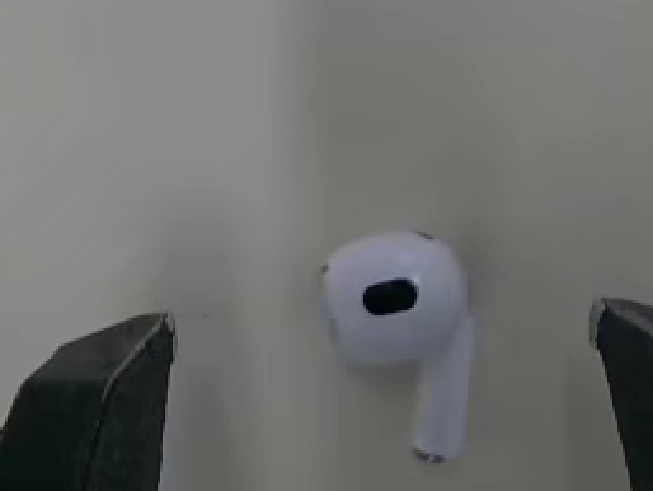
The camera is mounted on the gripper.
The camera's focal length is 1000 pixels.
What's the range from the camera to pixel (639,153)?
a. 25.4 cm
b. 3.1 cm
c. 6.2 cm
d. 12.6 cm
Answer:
d. 12.6 cm
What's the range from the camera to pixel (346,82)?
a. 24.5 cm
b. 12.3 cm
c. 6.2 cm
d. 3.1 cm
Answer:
b. 12.3 cm
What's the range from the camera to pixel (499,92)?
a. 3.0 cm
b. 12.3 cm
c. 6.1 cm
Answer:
b. 12.3 cm
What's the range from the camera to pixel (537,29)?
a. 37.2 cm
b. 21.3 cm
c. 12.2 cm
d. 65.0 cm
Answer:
c. 12.2 cm
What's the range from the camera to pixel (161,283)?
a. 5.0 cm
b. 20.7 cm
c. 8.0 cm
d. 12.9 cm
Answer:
d. 12.9 cm
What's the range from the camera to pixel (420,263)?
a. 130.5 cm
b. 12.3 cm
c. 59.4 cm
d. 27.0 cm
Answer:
b. 12.3 cm
